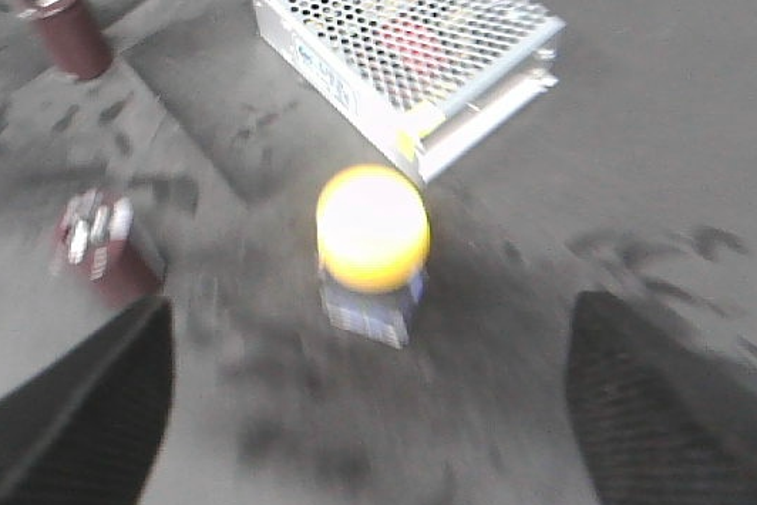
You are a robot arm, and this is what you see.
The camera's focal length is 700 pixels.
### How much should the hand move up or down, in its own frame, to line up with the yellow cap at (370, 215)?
1.3 inches down

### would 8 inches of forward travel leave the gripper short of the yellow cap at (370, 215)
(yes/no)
no

